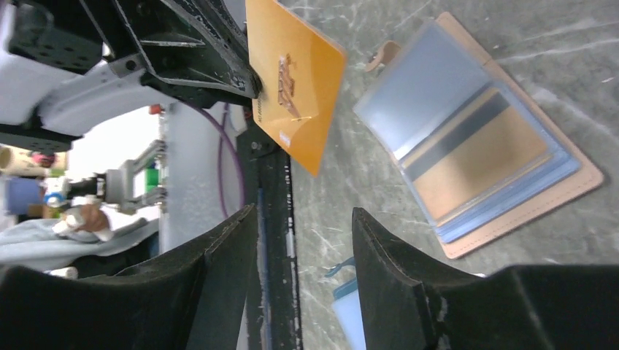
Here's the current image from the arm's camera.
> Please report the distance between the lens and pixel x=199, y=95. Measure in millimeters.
366
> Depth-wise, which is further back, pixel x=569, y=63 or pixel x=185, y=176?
pixel x=185, y=176
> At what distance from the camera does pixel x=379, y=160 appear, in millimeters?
291
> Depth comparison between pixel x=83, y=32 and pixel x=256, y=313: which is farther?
pixel x=256, y=313
